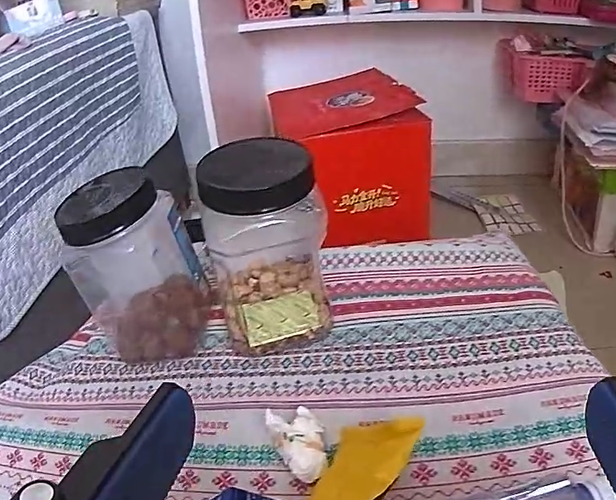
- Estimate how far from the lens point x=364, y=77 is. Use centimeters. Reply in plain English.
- Maybe 105.5 centimetres.
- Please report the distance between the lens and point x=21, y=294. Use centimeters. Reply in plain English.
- Close to 63.8 centimetres.
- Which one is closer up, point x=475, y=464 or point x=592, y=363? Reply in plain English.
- Should be point x=475, y=464.
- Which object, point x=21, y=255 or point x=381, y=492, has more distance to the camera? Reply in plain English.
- The farther one is point x=21, y=255.
